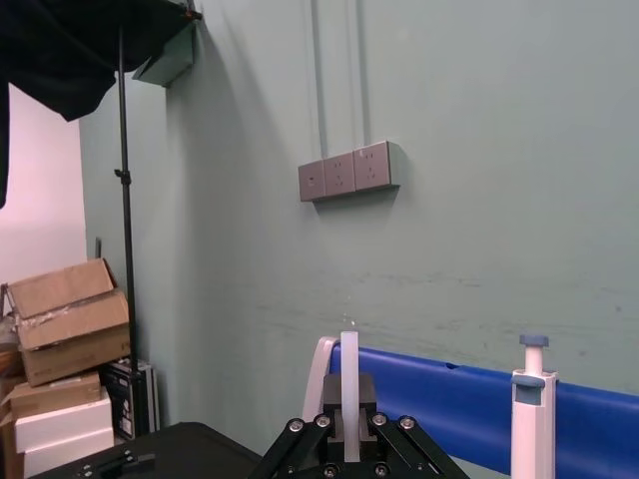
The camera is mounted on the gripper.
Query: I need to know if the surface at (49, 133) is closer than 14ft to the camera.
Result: yes
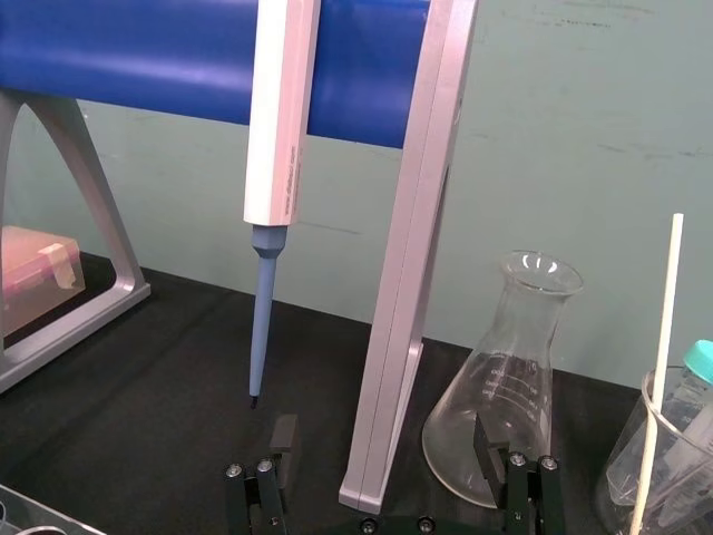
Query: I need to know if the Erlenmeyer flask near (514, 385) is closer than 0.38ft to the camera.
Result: no
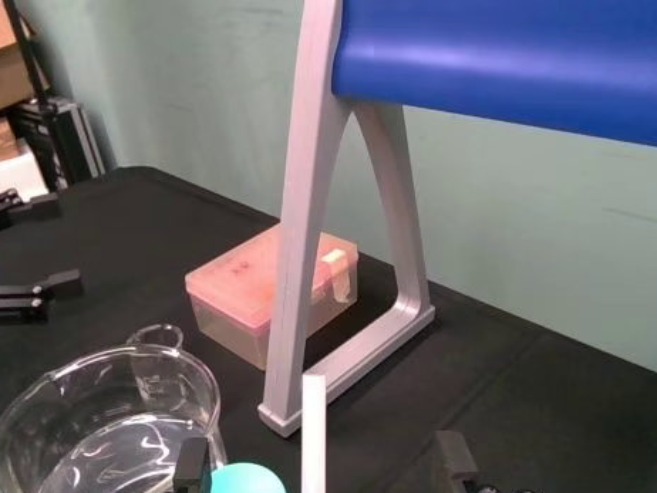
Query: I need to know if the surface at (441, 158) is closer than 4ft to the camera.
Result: yes
